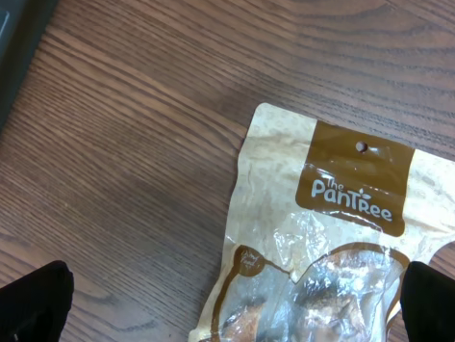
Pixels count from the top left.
What distance lies between the Pantree snack pouch at (349, 206) and the tips of the gripper, in centimeters?

12.7 cm

